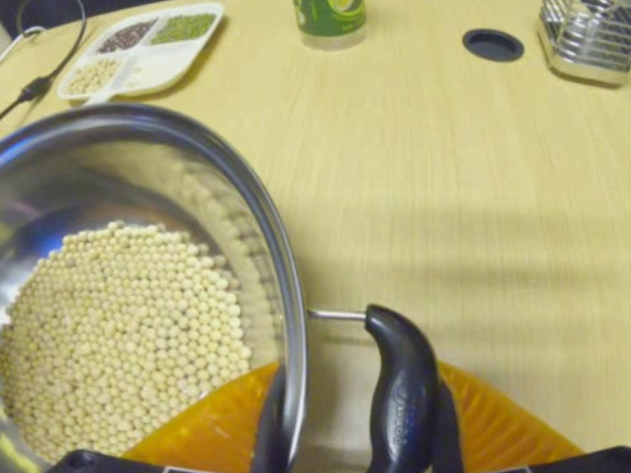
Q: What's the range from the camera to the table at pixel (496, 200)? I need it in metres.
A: It's 0.233 metres away.
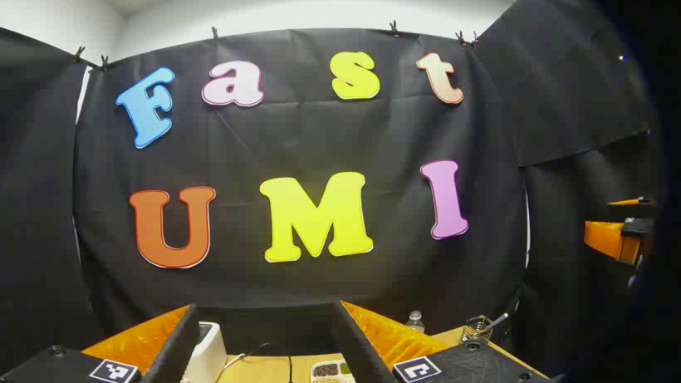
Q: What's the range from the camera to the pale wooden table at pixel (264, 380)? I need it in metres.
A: It's 0.535 metres away.
